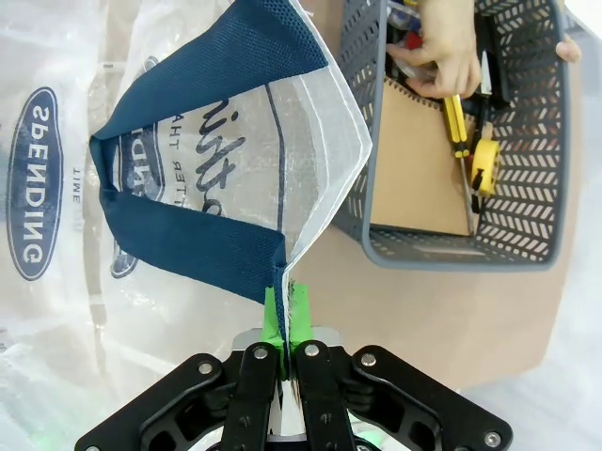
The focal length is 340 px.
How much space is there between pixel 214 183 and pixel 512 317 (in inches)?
18.88

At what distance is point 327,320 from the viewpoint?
37.2cm

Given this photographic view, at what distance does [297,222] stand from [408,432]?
3.86 inches

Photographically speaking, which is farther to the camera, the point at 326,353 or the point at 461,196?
the point at 461,196

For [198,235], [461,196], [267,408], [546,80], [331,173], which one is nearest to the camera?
[267,408]

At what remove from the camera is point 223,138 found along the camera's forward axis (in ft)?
0.550

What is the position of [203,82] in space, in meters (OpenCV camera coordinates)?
(-0.045, -0.069, 0.142)

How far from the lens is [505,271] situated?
0.874ft

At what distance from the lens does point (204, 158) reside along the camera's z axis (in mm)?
176

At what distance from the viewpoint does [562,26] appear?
0.239m

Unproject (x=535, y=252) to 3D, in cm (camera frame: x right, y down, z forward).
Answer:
(24.8, 2.1, 30.1)

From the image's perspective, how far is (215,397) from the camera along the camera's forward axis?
91 mm

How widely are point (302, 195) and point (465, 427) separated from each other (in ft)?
0.365

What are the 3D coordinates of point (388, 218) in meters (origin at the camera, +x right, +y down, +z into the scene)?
(0.097, -0.015, 0.370)

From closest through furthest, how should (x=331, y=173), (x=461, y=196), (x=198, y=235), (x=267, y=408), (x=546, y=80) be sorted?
(x=267, y=408), (x=331, y=173), (x=198, y=235), (x=546, y=80), (x=461, y=196)

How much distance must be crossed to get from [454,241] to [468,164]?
104 millimetres

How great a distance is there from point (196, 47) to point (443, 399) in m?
0.164

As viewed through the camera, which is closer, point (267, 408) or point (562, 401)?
point (267, 408)

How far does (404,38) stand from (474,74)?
0.085 meters

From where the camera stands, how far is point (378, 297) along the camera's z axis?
1.252 ft

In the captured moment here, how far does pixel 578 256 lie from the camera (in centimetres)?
46.8

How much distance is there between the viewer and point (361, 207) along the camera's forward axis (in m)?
0.252

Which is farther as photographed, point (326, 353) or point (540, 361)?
point (540, 361)
